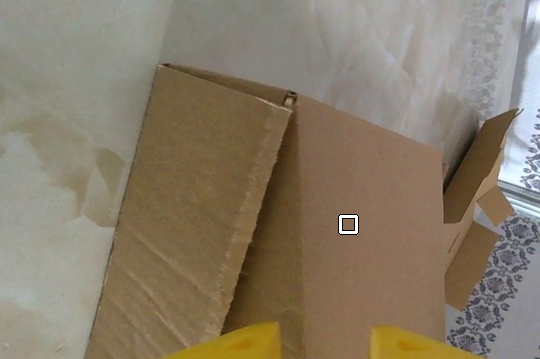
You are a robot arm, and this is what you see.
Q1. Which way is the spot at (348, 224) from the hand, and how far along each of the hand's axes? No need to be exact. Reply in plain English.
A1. It's 1 centimetre to the right, 1 centimetre up and 4 centimetres forward.

